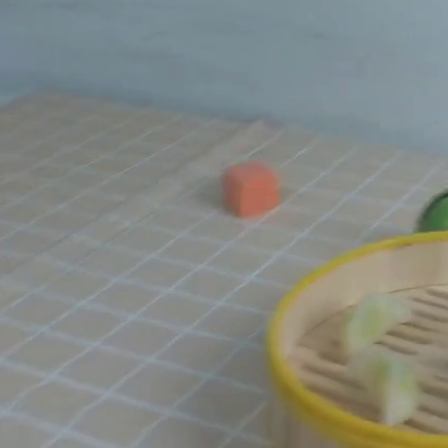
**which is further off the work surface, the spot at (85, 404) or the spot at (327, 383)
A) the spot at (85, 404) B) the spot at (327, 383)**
B

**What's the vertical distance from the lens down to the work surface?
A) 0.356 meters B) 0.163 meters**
A

